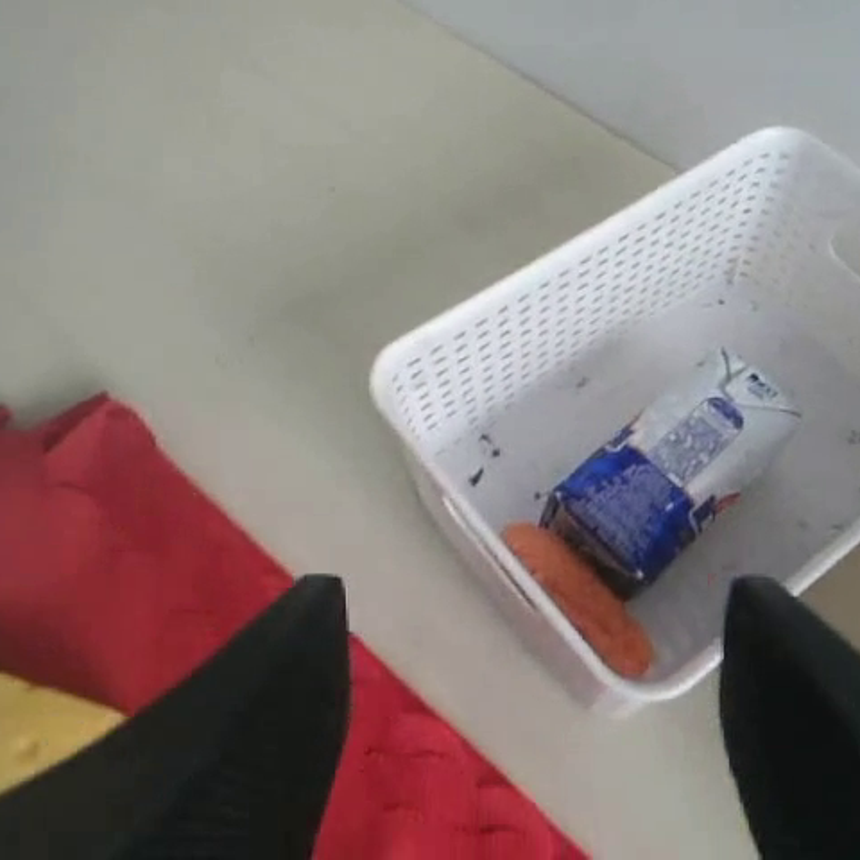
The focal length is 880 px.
the blue-and-white milk carton at (x=660, y=486) depth (from camera) = 0.32 m.
length (the blue-and-white milk carton at (x=660, y=486)) = 0.10 m.
width of the blue-and-white milk carton at (x=660, y=486) = 0.05 m.
viewer distance to the orange-red sausage at (x=577, y=601) = 0.32 m.
